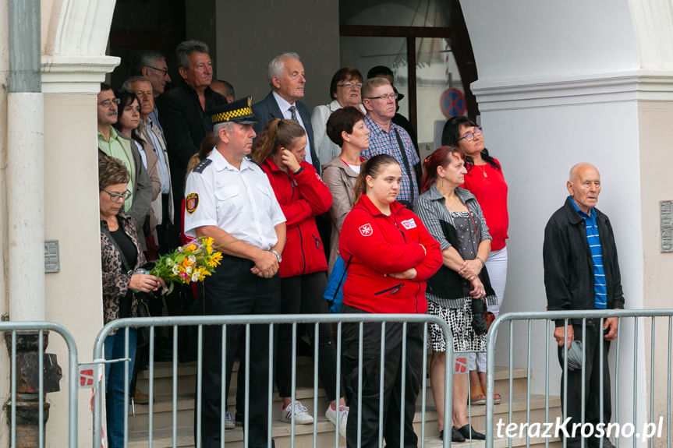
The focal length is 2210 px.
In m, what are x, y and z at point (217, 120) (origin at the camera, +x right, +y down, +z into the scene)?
(-0.69, -0.60, 12.74)

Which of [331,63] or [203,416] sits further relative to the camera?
[331,63]

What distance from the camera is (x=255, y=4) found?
19.2 meters

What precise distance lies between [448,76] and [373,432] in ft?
34.2

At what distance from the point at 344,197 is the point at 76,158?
2610 millimetres

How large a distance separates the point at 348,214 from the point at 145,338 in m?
2.23

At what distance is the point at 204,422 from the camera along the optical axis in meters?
12.2

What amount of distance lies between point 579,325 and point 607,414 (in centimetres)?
63

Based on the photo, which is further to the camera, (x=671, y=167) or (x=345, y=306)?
(x=671, y=167)

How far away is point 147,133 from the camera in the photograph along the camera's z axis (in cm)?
1432

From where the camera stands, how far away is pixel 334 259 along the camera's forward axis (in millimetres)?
13903

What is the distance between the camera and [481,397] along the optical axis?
14.9m

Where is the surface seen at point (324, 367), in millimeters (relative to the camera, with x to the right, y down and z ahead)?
(-76, 879, 13547)

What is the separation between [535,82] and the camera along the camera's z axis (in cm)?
1587

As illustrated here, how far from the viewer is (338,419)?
12138 millimetres

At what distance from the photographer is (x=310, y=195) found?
13.2m

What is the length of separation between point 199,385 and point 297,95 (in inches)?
164

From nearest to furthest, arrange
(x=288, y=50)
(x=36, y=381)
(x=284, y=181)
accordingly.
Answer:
1. (x=36, y=381)
2. (x=284, y=181)
3. (x=288, y=50)

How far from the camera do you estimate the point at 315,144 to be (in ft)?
49.7

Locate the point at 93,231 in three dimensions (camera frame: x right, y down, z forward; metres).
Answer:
(-1.28, 0.04, 11.65)

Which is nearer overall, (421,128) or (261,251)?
(261,251)

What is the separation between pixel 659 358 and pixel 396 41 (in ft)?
23.5

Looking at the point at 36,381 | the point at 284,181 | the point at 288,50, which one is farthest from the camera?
the point at 288,50
